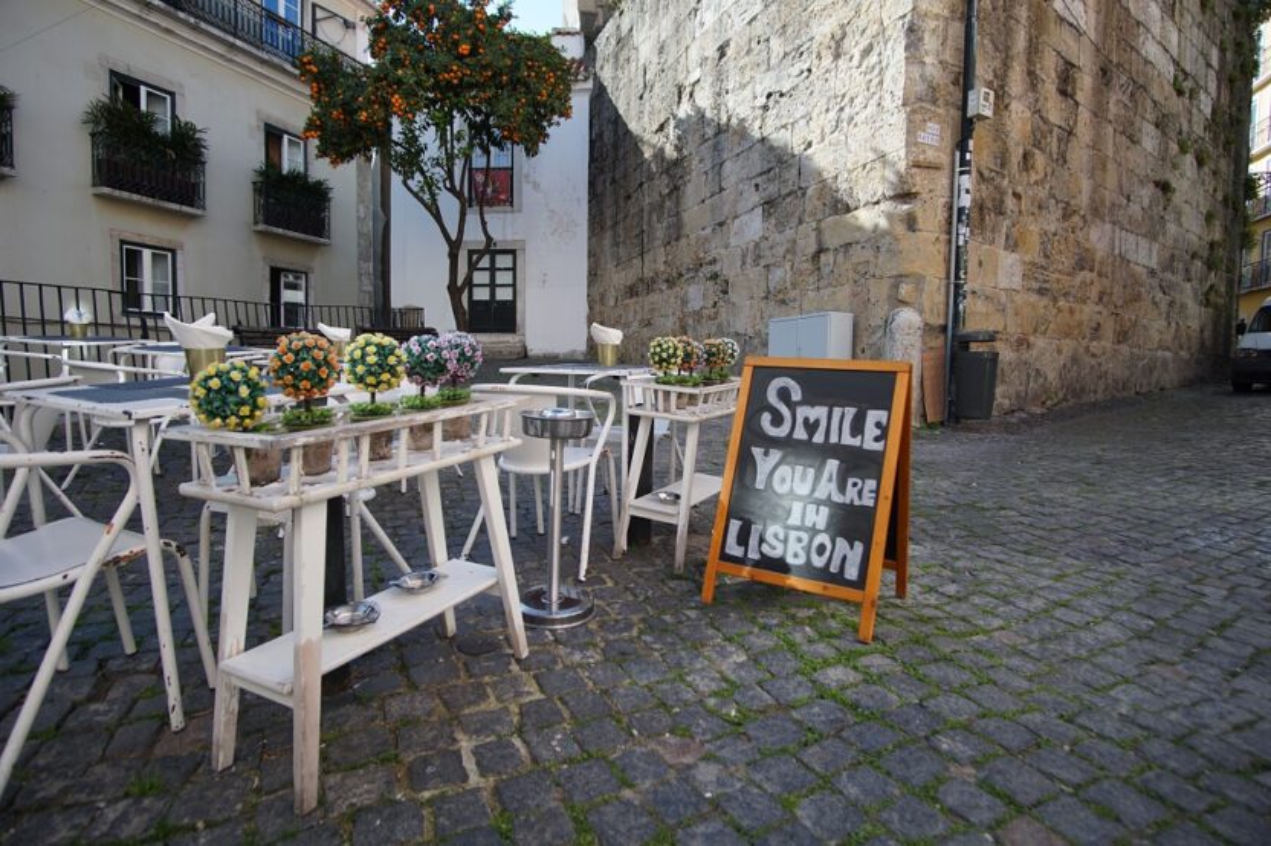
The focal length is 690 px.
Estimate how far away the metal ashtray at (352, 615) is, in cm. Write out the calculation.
Opposite edges: (324, 623), (379, 609)
Actual size ≈ 15.8 cm
Size in the image = √((379 − 324)² + (623 − 609)²) = 57 px
Distance from the camera = focal length × actual size ÷ size in the image = 690 × 15.8 ÷ 57 = 191.3 cm
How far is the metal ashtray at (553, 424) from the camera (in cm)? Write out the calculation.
Opposite edges: (522, 424), (594, 424)
Actual size ≈ 26.8 cm
Size in the image = 594 − 522 = 72 px
Distance from the camera = focal length × actual size ÷ size in the image = 690 × 26.8 ÷ 72 = 256.8 cm
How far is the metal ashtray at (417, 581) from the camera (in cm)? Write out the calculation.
Opposite edges: (389, 585), (440, 578)
Actual size ≈ 16.0 cm
Size in the image = √((440 − 389)² + (585 − 578)²) = 51 px
Distance from the camera = focal length × actual size ÷ size in the image = 690 × 16.0 ÷ 51 = 216.5 cm
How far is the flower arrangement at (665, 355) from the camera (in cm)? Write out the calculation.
Opposite edges: (665, 335), (665, 375)
Actual size ≈ 18.6 cm
Size in the image = 375 − 335 = 40 px
Distance from the camera = focal length × actual size ÷ size in the image = 690 × 18.6 ÷ 40 = 320.9 cm
